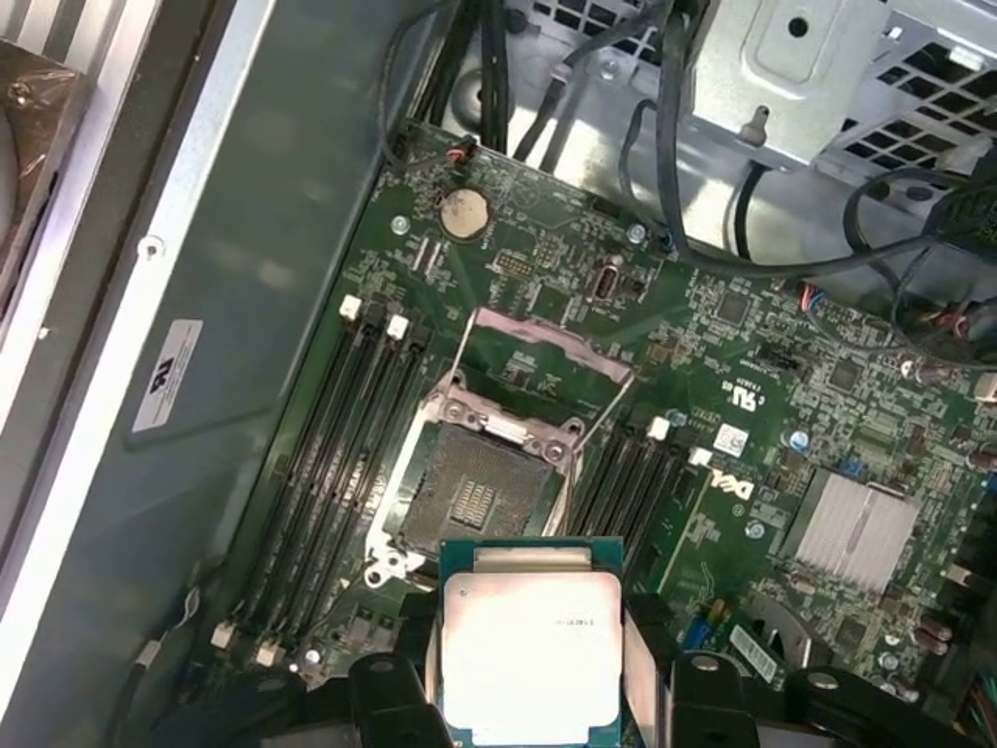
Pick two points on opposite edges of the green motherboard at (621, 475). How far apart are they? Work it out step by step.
Actual size ≈ 30.8 cm
Endpoints: (292, 392), (952, 560)
Apparent size = √((952 − 292)² + (560 − 392)²) = 681 px
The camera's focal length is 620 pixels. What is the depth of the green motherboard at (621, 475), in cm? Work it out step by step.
Distance from the camera = focal length × actual size ÷ apparent size = 620 × 30.8 ÷ 681 = 28.0 cm
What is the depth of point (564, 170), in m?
0.279
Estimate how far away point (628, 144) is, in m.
0.269
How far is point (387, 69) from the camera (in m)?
0.219
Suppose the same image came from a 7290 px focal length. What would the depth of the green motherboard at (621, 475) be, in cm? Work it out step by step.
Distance from the camera = focal length × actual size ÷ apparent size = 7290 × 30.8 ÷ 681 = 329.7 cm
